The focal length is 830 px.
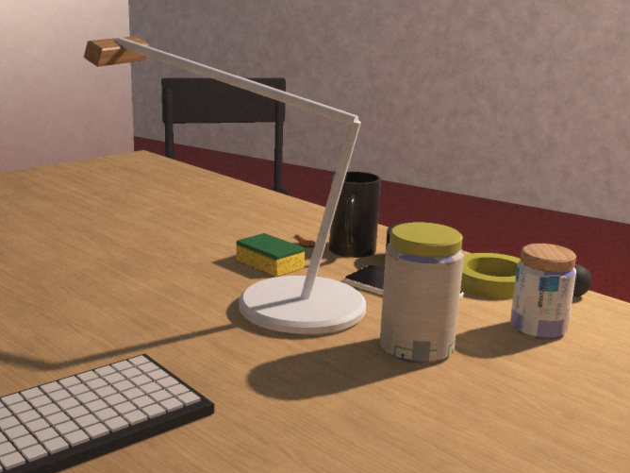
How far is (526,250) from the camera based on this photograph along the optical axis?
0.971m

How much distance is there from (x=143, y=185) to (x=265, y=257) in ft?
1.660

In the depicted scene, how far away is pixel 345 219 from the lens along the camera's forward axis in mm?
1170

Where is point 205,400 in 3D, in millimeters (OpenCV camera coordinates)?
(-104, 156, 784)

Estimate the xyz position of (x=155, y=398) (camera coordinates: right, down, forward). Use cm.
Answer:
(-15.1, 15.3, 77.8)

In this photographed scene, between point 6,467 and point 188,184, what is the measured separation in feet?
3.129

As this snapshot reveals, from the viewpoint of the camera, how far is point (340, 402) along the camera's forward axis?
0.818 meters

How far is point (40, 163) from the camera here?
84.46 inches

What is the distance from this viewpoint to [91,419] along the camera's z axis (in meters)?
0.739

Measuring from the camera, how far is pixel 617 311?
3.495ft

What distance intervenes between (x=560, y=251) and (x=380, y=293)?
0.777 ft

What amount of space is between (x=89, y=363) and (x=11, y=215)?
0.567 m

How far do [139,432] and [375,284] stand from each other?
0.450m

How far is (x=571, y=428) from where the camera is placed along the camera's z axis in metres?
0.789

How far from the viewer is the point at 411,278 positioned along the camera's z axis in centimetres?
87.1

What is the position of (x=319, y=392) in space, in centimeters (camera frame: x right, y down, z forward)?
(0.4, 15.7, 83.6)

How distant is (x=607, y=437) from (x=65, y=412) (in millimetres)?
504

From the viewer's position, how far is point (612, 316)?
1.047 m
